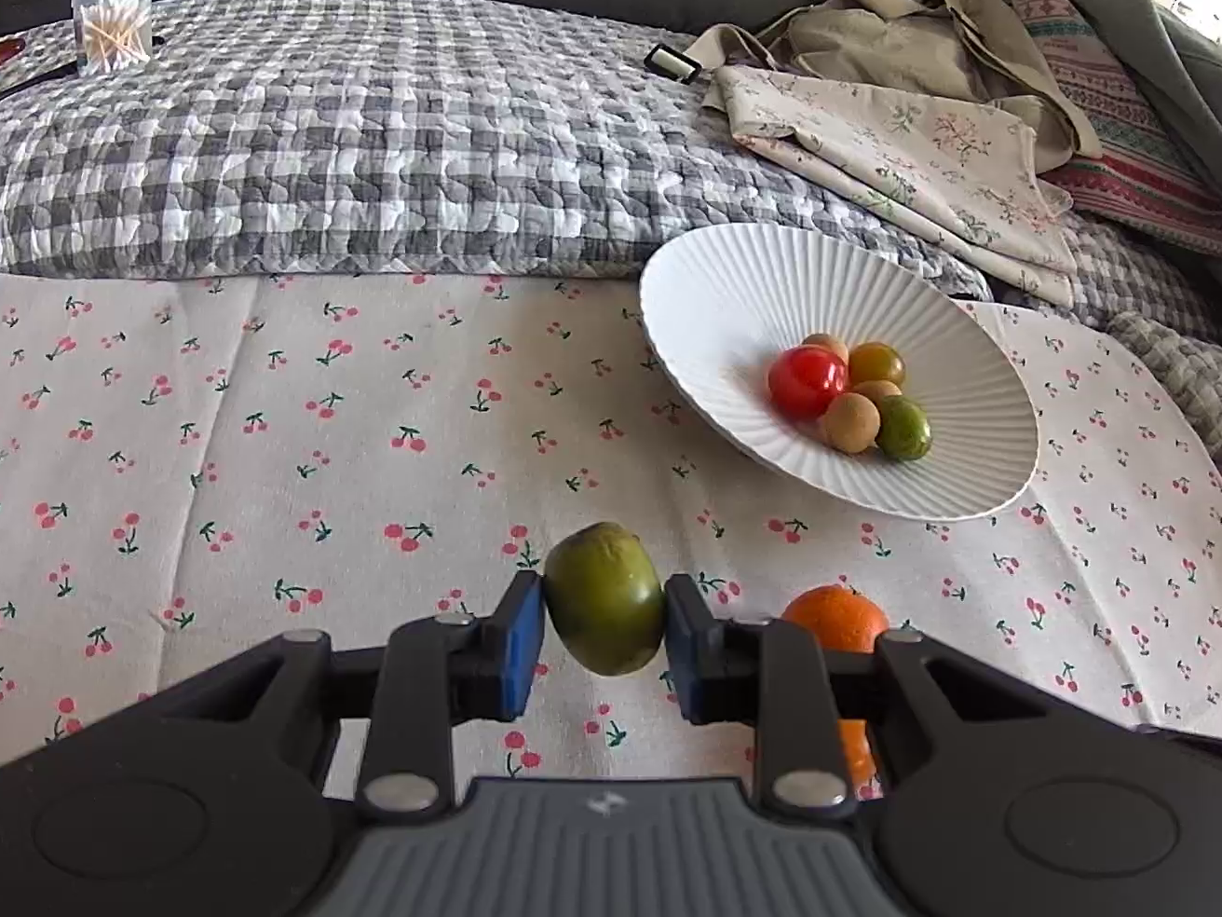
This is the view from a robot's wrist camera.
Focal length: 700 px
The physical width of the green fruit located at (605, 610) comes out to 2.5 centimeters.
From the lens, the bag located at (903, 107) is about 54.9 centimeters away.
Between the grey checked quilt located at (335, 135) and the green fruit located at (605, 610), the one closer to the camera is the green fruit.
